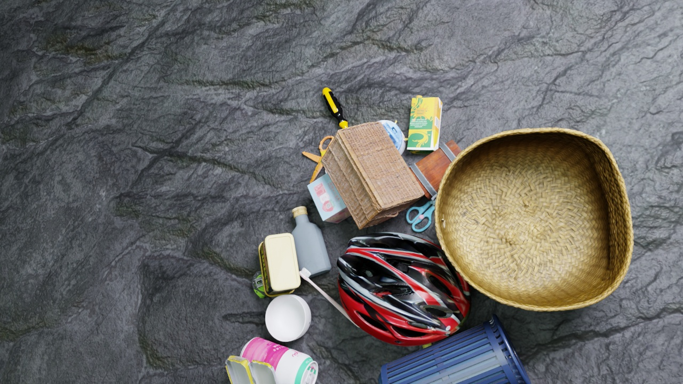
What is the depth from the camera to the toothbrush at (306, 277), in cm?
107.9
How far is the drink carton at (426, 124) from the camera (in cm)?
106.2
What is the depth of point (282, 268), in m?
1.074
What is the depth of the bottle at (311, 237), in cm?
113.3
